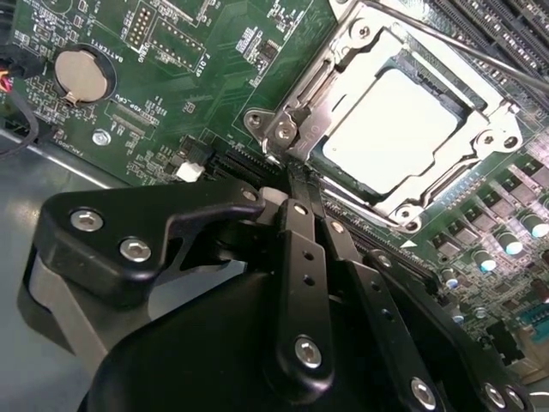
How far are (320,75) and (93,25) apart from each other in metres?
0.087

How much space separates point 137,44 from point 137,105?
0.024 metres

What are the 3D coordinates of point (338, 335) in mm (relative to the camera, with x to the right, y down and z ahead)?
(15, 31, 79)

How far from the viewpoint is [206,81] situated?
0.136 metres

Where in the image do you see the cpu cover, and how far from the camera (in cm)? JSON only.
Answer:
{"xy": [479, 148], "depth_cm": 14.0}

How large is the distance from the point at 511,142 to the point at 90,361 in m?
0.168

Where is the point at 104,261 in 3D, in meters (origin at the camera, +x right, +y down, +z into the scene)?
(-0.032, 0.011, 0.065)

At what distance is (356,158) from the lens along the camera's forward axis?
14.3 centimetres

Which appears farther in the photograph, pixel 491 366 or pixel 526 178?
pixel 526 178

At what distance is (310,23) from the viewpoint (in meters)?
0.122

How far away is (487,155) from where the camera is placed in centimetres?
14.2

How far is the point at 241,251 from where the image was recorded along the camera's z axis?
0.364 feet

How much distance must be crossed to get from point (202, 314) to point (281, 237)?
0.038 meters

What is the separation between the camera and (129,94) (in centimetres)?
14.0

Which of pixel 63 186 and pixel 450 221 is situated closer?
pixel 63 186

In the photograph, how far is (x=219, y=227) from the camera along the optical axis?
0.105m

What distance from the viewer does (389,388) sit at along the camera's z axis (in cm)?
6.4

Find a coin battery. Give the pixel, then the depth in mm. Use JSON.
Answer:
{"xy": [84, 73], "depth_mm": 130}

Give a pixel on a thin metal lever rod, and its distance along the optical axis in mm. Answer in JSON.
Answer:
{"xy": [477, 53], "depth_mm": 124}
